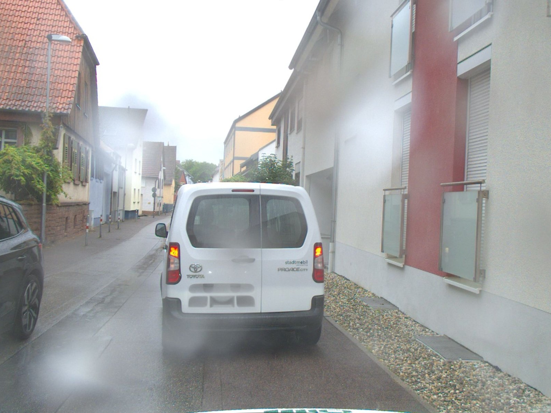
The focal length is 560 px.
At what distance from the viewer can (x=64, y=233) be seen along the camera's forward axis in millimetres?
20434

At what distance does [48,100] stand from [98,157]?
14.7 metres

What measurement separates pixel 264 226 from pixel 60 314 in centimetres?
390

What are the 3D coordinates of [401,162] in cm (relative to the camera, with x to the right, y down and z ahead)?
(215, -72, 945)

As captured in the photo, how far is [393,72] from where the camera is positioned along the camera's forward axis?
373 inches

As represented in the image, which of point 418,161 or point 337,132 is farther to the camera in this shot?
point 337,132

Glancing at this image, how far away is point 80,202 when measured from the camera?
23.9 m

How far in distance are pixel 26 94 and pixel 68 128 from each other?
205 cm

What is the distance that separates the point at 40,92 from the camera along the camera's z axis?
63.3 feet

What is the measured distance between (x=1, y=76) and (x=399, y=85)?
15.5 m

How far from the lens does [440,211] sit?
7.33 m

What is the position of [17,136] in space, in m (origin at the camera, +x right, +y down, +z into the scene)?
(-8.66, -2.23, 18.70)

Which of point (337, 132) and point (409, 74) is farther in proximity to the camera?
point (337, 132)

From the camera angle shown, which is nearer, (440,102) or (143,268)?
(143,268)

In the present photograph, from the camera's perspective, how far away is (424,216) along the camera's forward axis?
26.0 feet

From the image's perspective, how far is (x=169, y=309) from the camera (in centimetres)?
552

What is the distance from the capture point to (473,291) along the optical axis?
6.28 m

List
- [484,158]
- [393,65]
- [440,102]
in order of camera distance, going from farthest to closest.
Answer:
[393,65] → [440,102] → [484,158]

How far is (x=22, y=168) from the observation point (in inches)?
636

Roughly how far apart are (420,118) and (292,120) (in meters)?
17.0

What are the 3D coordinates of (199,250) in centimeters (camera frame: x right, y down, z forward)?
(-77, 42, 567)

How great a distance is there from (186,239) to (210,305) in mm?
682

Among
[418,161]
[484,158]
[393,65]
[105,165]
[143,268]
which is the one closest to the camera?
[143,268]
